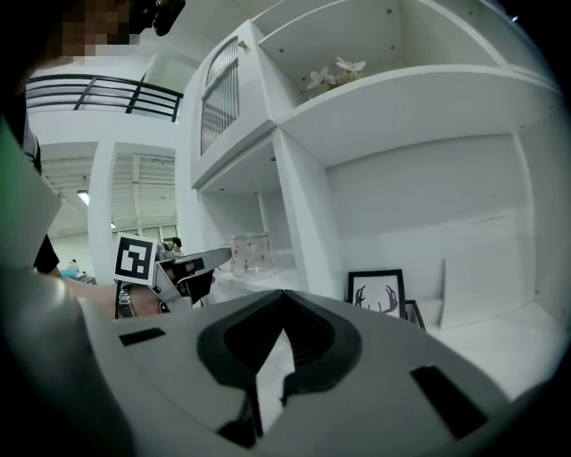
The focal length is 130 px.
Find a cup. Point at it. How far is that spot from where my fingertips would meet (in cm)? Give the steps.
Where the fingertips would meet: pixel (278, 289), depth ≈ 10.7 cm
Cup: pixel (250, 253), depth ≈ 26.4 cm
Forward = object depth - fingertip depth = 26.4 - 10.7 = 15.7 cm
Right of the fingertips ≈ -6.6 cm
Down from the fingertips ≈ 0.3 cm
Total distance = sqrt(forward^2 + right^2 + down^2) = sqrt(15.7^2 + (-6.6)^2 + 0.3^2) = 17.0 cm
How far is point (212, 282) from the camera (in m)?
0.241
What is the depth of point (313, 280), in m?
0.193
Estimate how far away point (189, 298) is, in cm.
17.0
